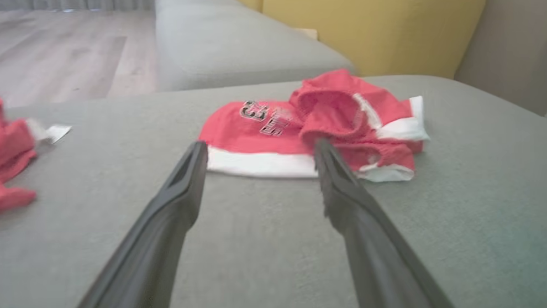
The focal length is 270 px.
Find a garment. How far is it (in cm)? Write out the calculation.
Pixel: (260, 134)
Edges: (208, 119), (424, 128)
Size in the image = √((424 − 208)² + (128 − 119)²) = 216 px
Real size ≈ 24.6 cm
Distance from the camera = focal length × real size / size in the image = 270 × 24.6 / 216 = 30.8 cm
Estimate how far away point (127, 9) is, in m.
3.375
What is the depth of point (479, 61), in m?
0.829
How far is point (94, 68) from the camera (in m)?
1.559
